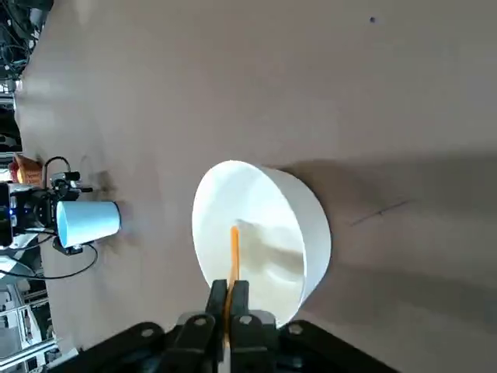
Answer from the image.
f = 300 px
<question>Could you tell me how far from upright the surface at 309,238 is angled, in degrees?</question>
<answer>9 degrees</answer>
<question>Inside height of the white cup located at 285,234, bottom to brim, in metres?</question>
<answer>0.033 m</answer>
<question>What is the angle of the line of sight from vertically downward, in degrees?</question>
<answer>48 degrees</answer>
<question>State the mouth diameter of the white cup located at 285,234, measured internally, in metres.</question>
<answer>0.105 m</answer>
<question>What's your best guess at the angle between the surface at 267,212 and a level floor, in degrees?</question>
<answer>6 degrees</answer>
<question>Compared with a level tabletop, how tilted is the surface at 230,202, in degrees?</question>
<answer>44 degrees</answer>
